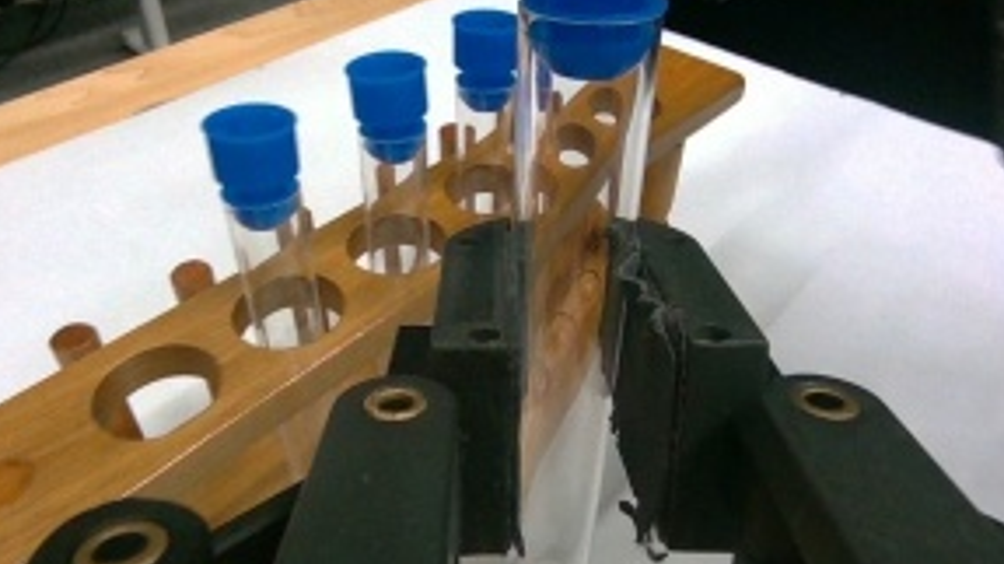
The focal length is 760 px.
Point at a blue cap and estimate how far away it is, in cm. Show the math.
Pixel: (250, 127)
Opposite edges: (247, 107), (266, 224)
Size in pixels = sqrt((266 - 247)^2 + (224 - 107)^2) = 119 px
Real size ≈ 2.2 cm
Depth = focal length * real size / size in pixels = 760 * 2.2 / 119 = 14.1 cm
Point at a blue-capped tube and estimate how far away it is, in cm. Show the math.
Pixel: (386, 75)
Opposite edges: (360, 165), (423, 163)
Size in pixels = sqrt((423 - 360)^2 + (165 - 163)^2) = 63 px
Real size ≈ 1.3 cm
Depth = focal length * real size / size in pixels = 760 * 1.3 / 63 = 15.7 cm
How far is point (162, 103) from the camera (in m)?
0.42
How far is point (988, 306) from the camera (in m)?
0.29
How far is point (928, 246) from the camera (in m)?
0.32
